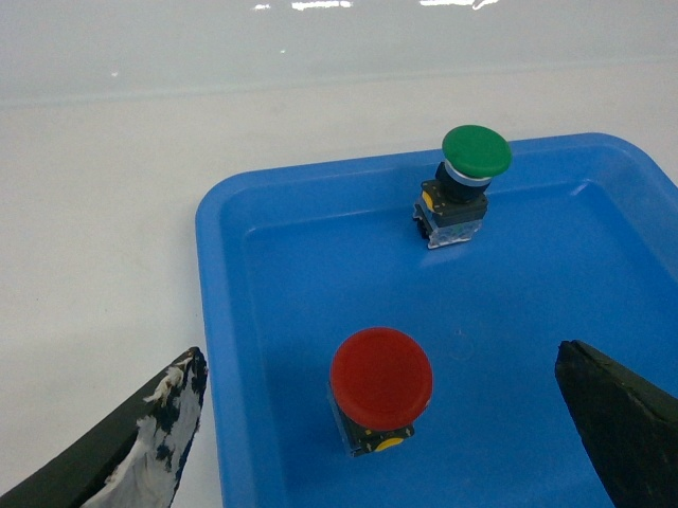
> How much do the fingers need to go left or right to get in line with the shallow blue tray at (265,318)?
left by 5.7 centimetres
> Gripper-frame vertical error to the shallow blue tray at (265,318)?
down by 8.2 centimetres
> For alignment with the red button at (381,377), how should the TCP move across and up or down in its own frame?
right by 0.3 centimetres / down by 4.5 centimetres
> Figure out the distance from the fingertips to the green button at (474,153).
~16.3 centimetres
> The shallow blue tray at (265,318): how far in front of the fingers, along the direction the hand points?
~12.2 centimetres
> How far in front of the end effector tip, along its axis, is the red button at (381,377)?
~3.9 centimetres
